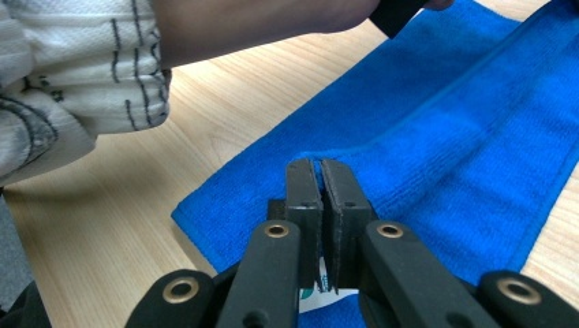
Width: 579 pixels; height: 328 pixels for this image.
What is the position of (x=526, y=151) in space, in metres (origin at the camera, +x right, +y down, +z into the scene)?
(0.140, -0.007, 0.173)

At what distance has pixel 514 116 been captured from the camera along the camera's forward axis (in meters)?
0.19

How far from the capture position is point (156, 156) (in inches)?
8.25

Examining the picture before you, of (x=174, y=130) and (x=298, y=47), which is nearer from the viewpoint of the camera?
(x=174, y=130)

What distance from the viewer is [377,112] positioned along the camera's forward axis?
0.20 metres

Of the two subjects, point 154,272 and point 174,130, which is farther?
point 174,130

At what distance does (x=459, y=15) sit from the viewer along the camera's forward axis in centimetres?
25.0

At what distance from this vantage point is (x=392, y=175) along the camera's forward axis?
0.14 meters

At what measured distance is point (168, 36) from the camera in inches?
5.12

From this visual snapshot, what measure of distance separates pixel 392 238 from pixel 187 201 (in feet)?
0.43

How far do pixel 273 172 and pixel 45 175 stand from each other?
0.17 meters

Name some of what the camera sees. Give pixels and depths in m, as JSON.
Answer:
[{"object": "patterned sleeve", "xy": [67, 67], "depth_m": 0.115}, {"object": "towel", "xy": [443, 137], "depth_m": 0.162}]

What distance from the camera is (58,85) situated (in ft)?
0.39

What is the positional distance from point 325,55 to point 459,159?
5.92 inches

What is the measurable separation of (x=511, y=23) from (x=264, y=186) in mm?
246

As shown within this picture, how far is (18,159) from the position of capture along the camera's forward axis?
0.370ft

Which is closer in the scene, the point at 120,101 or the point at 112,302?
the point at 120,101

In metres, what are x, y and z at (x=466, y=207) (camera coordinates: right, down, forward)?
(0.094, 0.023, 0.157)
